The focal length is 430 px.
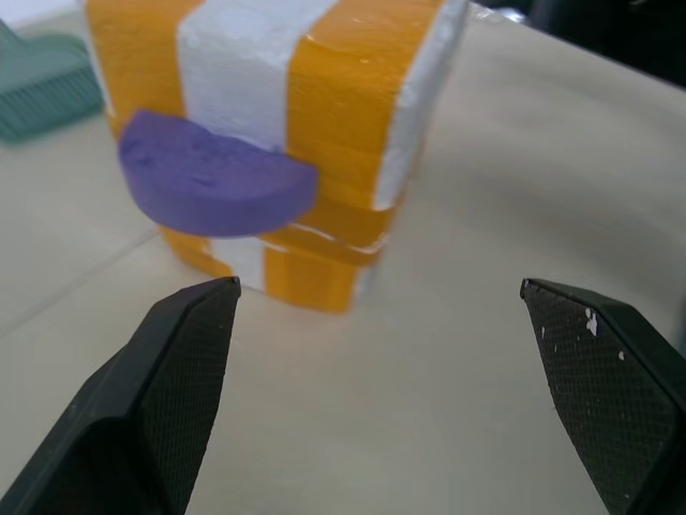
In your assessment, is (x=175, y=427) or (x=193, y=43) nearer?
(x=175, y=427)

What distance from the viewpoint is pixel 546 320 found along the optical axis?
0.300 feet

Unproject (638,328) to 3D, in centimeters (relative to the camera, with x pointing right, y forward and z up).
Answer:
(4.9, 6.9, -1.2)

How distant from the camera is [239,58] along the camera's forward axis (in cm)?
17.0

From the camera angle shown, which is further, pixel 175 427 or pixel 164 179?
pixel 164 179

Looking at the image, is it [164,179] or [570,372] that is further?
[164,179]

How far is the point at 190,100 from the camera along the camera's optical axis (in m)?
0.20

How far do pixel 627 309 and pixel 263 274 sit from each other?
9.81 inches

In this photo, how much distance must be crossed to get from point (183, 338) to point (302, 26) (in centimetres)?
15.2

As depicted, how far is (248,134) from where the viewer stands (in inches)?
7.71

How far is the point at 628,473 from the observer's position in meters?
0.07

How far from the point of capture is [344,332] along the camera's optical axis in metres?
0.30

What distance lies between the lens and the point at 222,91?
0.605 ft

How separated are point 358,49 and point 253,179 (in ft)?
0.23

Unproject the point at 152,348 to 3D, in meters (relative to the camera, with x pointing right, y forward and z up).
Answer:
(-0.029, 0.065, -0.014)

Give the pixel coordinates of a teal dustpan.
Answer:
[43,90]

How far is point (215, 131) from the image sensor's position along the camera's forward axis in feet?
0.66

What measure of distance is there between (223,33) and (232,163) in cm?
5.3
